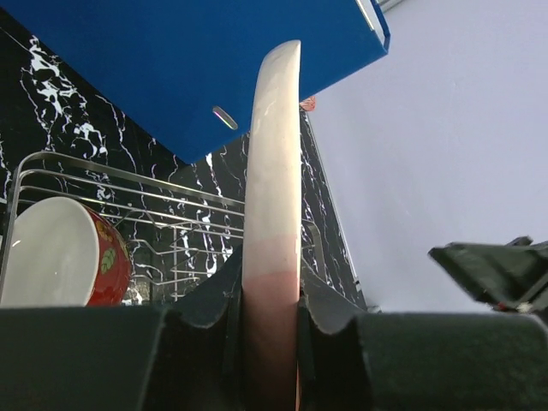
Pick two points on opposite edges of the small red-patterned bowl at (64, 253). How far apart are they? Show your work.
Actual size ≈ 8.7 cm
Opposite edges: (9, 252), (126, 252)
Size in pixels = 126 - 9 = 117 px
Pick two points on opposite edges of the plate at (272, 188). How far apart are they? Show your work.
Actual size ≈ 1.6 cm
Opposite edges: (244, 224), (301, 226)
Size in pixels = √((301 - 244)² + (226 - 224)²) = 57 px
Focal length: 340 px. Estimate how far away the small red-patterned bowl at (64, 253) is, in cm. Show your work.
Distance = focal length × actual size / size in pixels = 340 × 8.7 / 117 = 25.3 cm
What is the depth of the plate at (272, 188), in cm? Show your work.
Distance = focal length × actual size / size in pixels = 340 × 1.6 / 57 = 9.5 cm
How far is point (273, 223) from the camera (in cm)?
9.2
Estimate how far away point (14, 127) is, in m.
0.337
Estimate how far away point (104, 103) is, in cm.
42.4
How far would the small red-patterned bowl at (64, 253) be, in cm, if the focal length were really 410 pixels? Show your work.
Distance = focal length × actual size / size in pixels = 410 × 8.7 / 117 = 30.5 cm
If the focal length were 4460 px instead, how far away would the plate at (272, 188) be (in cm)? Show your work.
Distance = focal length × actual size / size in pixels = 4460 × 1.6 / 57 = 125.2 cm
